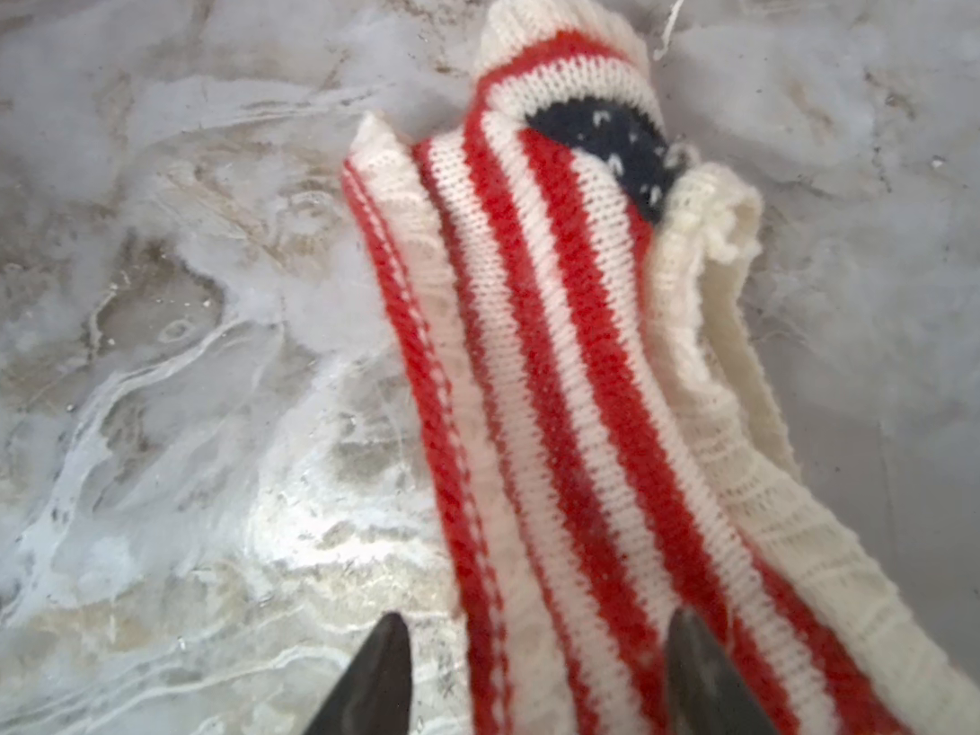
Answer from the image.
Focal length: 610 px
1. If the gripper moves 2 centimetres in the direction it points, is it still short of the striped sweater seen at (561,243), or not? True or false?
True.
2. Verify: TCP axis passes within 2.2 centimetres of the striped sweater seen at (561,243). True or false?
False.
